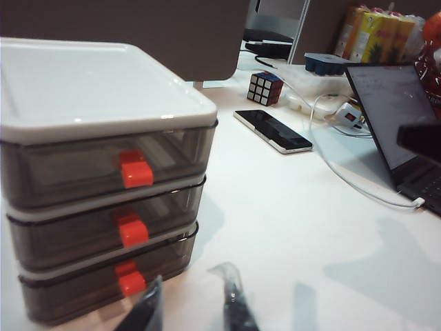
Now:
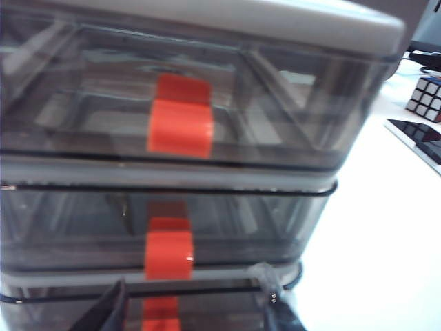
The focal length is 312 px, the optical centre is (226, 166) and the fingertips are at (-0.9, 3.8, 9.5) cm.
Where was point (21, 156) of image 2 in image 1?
[47, 206]
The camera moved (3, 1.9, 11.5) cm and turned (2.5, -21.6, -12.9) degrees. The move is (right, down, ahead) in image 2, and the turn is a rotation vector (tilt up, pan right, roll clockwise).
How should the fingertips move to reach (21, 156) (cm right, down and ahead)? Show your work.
In image 1: (47, 206)
Lens distortion: small
Without the rotation = (47, 206) rotated by (-2.5, 21.6, 12.9) degrees = (175, 190)
Disparity in x = 175 - 21 = 154 px
Pixels from centre = 175 - 226 = -51 px
Depth = (focal length * move right - pixels from centre * move ahead) / disparity = (312 * 3 - (-51) * 11.5) / 154 = (936 - (-586.5)) / 154 = 1522.5 / 154 = 9.9 cm
Right of the camera = (x - centre x) * depth / focal length = (21 - 226) * 9.9 / 312 = -6.5 cm
Down from the camera = (y - centre y) * depth / focal length = (156 - 166) * 9.9 / 312 = -0.3 cm
Offset = (right, down, depth) - fingertips = (-6.5, -0.3, 9.9) - (-0.9, 3.8, 9.5) = (-5.6, -4.1, 0.4) cm
Between the fingers? no
